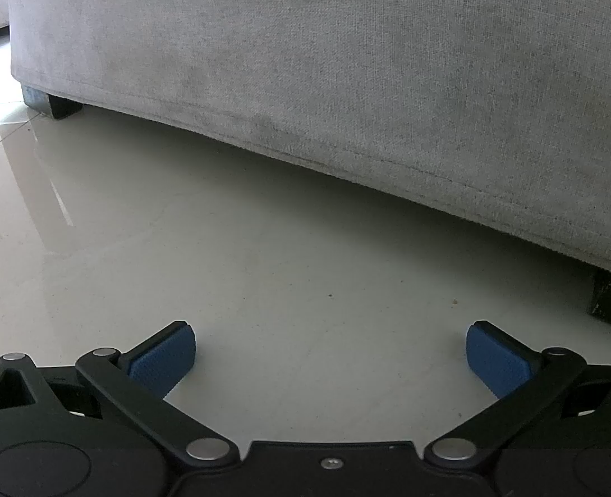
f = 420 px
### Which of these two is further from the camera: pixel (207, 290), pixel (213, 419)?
Pixel (207, 290)

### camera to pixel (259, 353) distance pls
6 in

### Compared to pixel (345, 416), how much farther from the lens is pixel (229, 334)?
1 in

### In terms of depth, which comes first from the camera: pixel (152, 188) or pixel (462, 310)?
Pixel (462, 310)

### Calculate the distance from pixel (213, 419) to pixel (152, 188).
6 in

